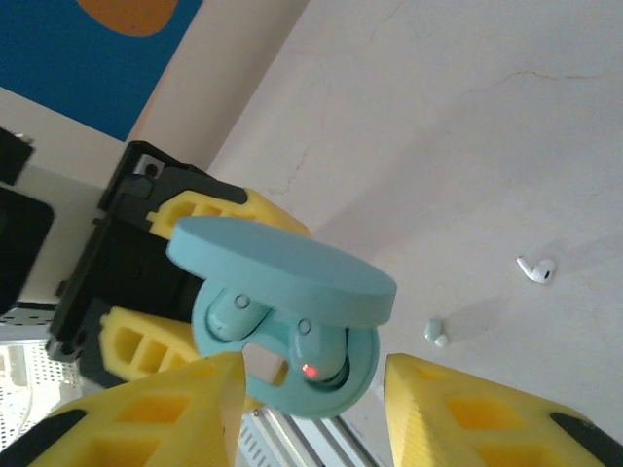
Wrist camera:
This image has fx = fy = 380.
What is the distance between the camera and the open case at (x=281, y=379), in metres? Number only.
0.104
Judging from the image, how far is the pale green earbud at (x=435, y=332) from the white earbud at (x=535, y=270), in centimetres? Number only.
10.7
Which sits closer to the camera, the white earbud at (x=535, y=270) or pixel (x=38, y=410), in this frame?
white earbud at (x=535, y=270)
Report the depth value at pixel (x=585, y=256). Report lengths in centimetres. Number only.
32.3
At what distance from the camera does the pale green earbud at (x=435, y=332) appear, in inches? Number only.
14.8
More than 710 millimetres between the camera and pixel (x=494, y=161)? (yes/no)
no
